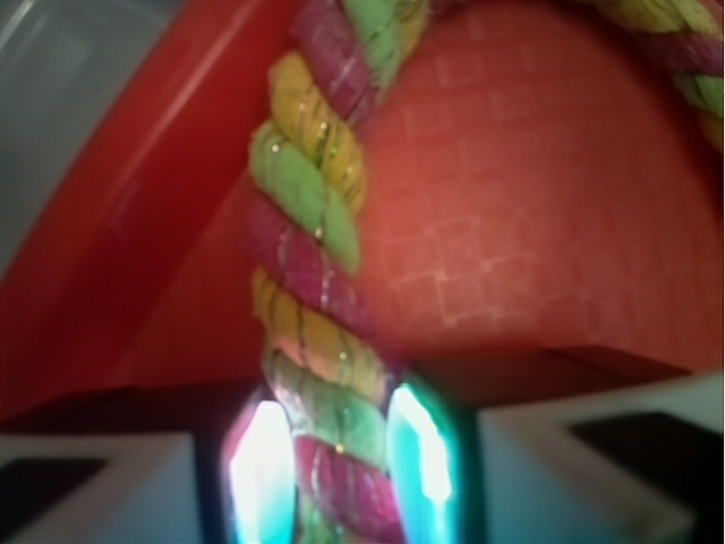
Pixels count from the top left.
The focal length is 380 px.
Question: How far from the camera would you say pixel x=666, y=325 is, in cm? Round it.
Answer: 6 cm from the camera.

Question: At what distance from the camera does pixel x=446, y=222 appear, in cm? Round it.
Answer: Around 6 cm.

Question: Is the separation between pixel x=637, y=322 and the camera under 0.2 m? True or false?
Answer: true

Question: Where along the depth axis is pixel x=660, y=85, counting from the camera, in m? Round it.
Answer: 0.06 m, roughly.

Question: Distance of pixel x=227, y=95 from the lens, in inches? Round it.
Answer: Estimated at 2 in.

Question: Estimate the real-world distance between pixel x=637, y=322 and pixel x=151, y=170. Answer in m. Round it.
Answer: Roughly 0.09 m in a straight line.

